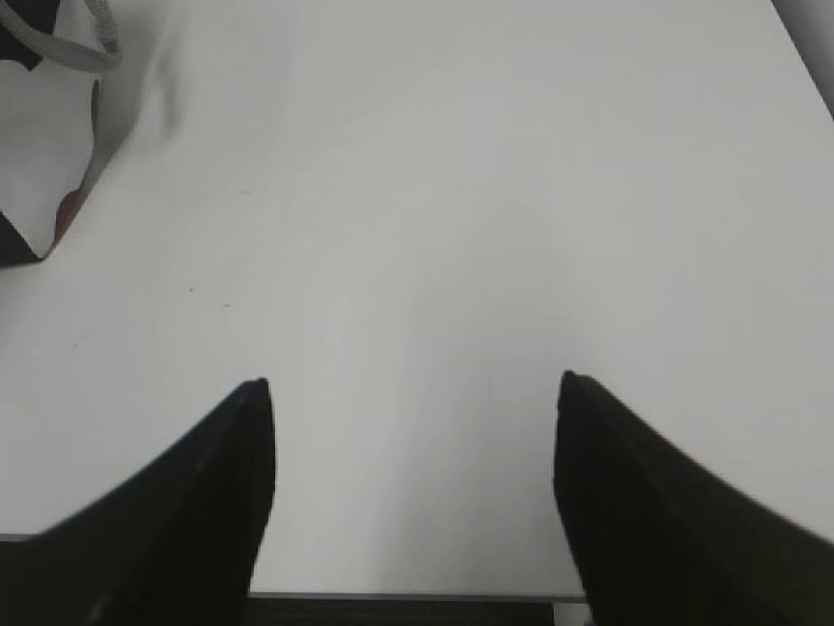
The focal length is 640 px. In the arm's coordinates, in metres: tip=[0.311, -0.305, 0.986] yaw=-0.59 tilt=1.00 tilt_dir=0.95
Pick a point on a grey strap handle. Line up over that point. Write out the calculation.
Grey strap handle: at (61, 51)
Spot straight below the gripper: (387, 594)
Gap right in the image ≈ -0.197 m
Gap up in the image ≈ 0.287 m
Image right, in the arm's axes = (cos(yaw), sin(yaw)) = (cos(-0.59), sin(-0.59)) = (0.831, -0.556)
Image up, in the arm's axes = (-sin(yaw), cos(yaw)) = (0.556, 0.831)
Move = gap right · image right + gap up · image up = -0.197 · (0.831, -0.556) + 0.287 · (0.556, 0.831) = (-0.004, 0.348) m
Goal = tip + move = (0.311, -0.305) + (-0.004, 0.348) = (0.307, 0.043) m
Distance to move = √((-0.004)² + 0.348²) = 0.348 m
Lined up before the move (within 0.02 m)? 0.348 ≥ 0.02, so no
